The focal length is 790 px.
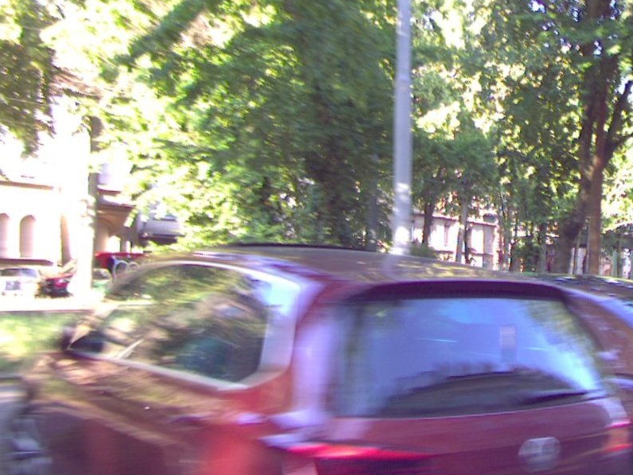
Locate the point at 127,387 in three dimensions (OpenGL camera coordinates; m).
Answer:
(-0.80, -0.63, -3.51)

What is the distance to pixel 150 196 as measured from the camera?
64.0 feet

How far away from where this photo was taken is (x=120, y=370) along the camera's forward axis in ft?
12.1

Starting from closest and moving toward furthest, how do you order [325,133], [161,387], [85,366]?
[161,387] → [85,366] → [325,133]

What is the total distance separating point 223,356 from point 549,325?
1217mm

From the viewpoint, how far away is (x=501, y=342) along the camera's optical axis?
265cm

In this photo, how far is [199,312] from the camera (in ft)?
10.8

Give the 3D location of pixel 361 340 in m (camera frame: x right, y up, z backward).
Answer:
(0.15, -0.32, -2.50)

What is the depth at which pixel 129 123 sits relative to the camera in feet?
64.1

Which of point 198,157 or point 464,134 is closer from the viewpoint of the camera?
point 198,157

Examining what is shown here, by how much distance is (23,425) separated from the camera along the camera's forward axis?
5.09 m

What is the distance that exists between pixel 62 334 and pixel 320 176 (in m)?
10.8

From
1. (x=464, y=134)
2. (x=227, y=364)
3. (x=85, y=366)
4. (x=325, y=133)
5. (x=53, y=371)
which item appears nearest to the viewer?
(x=227, y=364)

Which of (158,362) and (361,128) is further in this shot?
(361,128)

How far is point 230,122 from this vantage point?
17.4 meters

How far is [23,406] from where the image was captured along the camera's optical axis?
5.09m

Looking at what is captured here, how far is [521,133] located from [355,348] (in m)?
15.4

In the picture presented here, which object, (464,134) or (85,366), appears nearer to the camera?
(85,366)

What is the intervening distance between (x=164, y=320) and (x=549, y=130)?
49.0 ft

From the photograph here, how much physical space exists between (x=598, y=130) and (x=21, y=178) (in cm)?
3274

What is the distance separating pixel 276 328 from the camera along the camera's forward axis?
9.20 ft

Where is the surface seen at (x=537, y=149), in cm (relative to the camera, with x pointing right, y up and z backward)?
(598, 229, -2089)

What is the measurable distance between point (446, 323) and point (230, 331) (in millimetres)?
853
